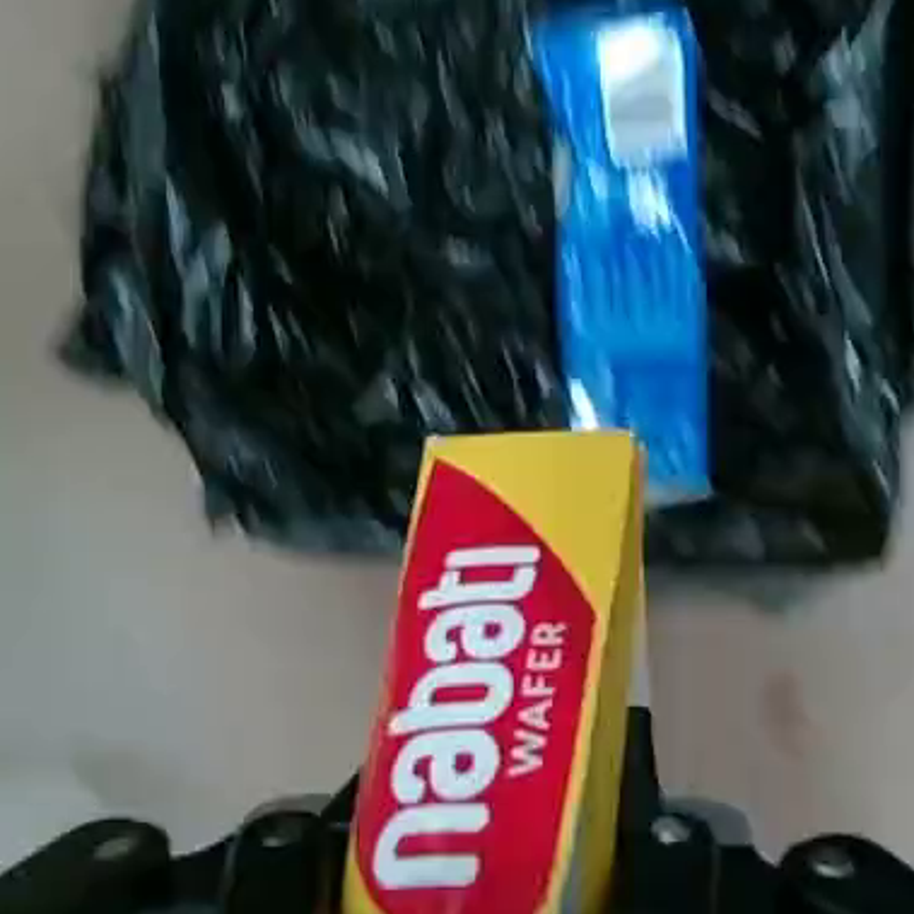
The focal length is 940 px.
viewer distance to the long yellow-orange pack at (488, 792) (cm) = 10.3
max dimension of the blue pack at (616, 68) (cm) = 18.3
depth at the black bag at (321, 201) (cm) = 39.2
the blue pack at (616, 68) z-depth (cm) = 29.5
the blue pack at (616, 68) - width (cm) = 5.0
